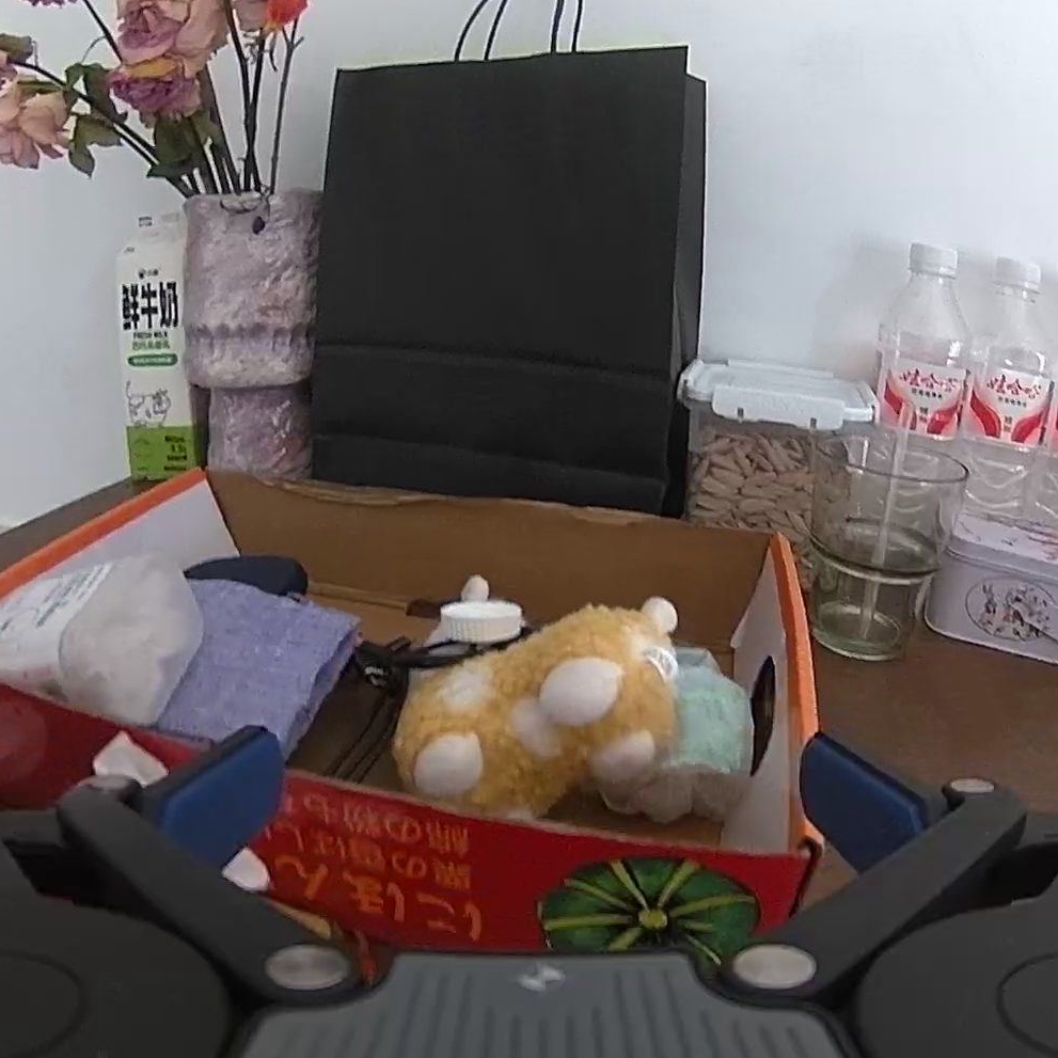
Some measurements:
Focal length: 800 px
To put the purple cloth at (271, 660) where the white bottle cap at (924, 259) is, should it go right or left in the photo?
Right.
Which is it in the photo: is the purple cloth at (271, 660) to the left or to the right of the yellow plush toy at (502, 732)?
Left.
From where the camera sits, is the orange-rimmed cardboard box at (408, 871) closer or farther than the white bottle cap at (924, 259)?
Closer.
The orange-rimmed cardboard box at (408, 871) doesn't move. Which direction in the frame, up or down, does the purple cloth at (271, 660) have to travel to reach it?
Down.
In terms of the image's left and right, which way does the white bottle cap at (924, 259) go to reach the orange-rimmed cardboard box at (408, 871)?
Left.
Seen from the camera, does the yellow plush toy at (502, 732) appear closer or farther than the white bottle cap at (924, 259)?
Closer.
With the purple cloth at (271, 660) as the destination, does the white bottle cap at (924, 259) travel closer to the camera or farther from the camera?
Closer.
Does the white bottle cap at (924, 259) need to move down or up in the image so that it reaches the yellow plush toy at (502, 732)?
Down.
